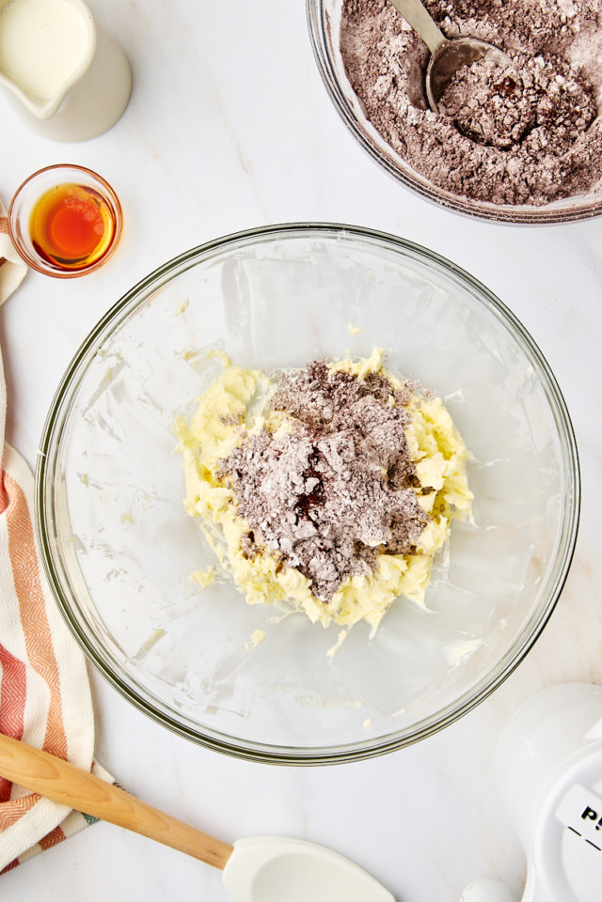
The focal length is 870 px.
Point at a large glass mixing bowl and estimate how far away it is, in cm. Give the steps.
Position in the image: (161, 547)
Edges: (131, 701), (477, 284)
Apparent size = sqrt((477 - 131)^2 + (701 - 284)^2) = 542 px
Actual size: about 27.0 cm
Depth = focal length * actual size / apparent size = 870 * 27.0 / 542 = 43.3 cm
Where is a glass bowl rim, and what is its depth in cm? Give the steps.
Position in the image: (144, 695)
Edges: (125, 293), (464, 714)
Apparent size = sqrt((464 - 125)^2 + (714 - 293)^2) = 541 px
Actual size: about 25.6 cm
Depth = focal length * actual size / apparent size = 870 * 25.6 / 541 = 41.2 cm
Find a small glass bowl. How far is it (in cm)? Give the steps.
Position in the image: (28, 208)
Edges: (23, 259), (97, 174)
Apparent size = sqrt((97 - 23)^2 + (259 - 174)^2) = 113 px
Actual size: about 6.0 cm
Depth = focal length * actual size / apparent size = 870 * 6.0 / 113 = 46.2 cm
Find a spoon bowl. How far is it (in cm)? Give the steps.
Position in the image: (455, 62)
Edges: (425, 85), (488, 43)
Apparent size = sqrt((488 - 425)^2 + (85 - 43)^2) = 76 px
Actual size: about 3.7 cm
Depth = focal length * actual size / apparent size = 870 * 3.7 / 76 = 42.4 cm
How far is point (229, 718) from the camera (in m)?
0.426
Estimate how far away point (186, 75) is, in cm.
47.0
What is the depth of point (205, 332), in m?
0.444
